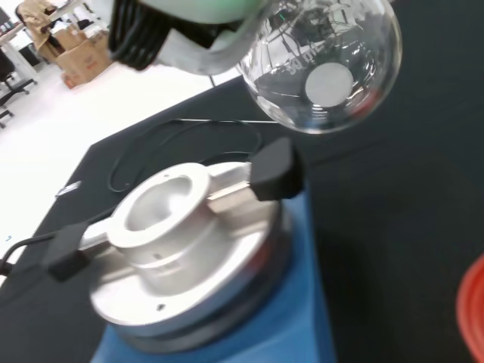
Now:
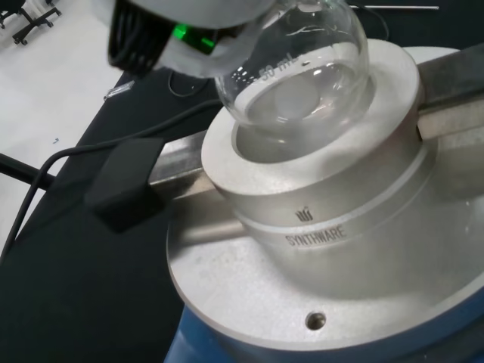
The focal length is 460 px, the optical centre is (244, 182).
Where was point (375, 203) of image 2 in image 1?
[192, 246]
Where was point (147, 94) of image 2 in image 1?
[91, 191]
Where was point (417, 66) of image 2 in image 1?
[211, 176]
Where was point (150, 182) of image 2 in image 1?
[79, 248]
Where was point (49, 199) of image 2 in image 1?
[9, 282]
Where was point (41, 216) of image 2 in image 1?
[2, 297]
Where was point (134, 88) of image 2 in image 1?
[81, 187]
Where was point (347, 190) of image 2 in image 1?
[175, 240]
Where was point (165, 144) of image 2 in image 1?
[89, 226]
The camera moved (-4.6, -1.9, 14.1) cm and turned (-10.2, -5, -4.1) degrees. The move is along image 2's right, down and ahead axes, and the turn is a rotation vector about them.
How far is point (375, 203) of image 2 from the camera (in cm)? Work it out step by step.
In image 1: (192, 246)
Lens distortion: small
Corrected for the turn = (192, 246) rotated by (10.2, 5, 4.1) degrees = (231, 161)
Parallax in x = 231 - 375 = -144 px
Pixels from centre = 231 - 244 = -13 px
Depth = (focal length * move right - pixels from centre * move ahead) / parallax = (460 * (-4.6) - (-13) * 14.1) / (-144) = (-2116 - (-183.3)) / (-144) = -1932.7 / (-144) = 13.4 cm
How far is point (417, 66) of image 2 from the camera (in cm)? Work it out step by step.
In image 1: (211, 176)
Lens distortion: small
Corrected for the turn = (211, 176) rotated by (10.2, 5, 4.1) degrees = (255, 92)
Parallax in x = 255 - 417 = -162 px
Pixels from centre = 255 - 244 = 11 px
Depth = (focal length * move right - pixels from centre * move ahead) / parallax = (460 * (-4.6) - 11 * 14.1) / (-162) = (-2116 - 155.1) / (-162) = -2271.1 / (-162) = 14.0 cm
